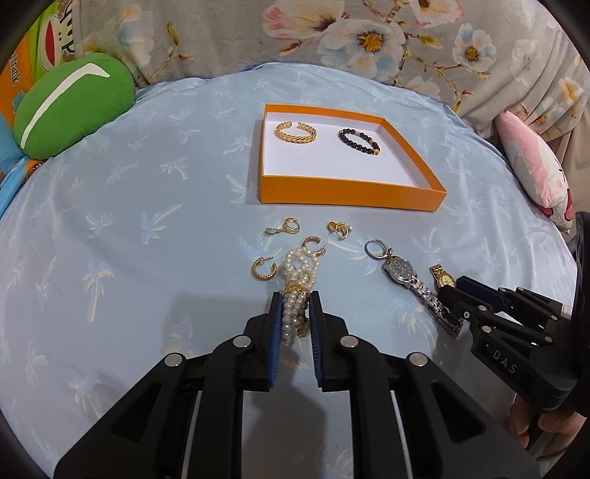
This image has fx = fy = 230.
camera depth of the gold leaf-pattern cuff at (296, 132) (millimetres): 313
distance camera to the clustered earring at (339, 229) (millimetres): 199
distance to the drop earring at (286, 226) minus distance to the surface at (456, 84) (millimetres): -227
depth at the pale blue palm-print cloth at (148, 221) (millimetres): 181
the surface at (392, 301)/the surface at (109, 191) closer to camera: surface at (392, 301)
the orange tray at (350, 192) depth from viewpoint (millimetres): 206
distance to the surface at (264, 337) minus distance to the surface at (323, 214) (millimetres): -131
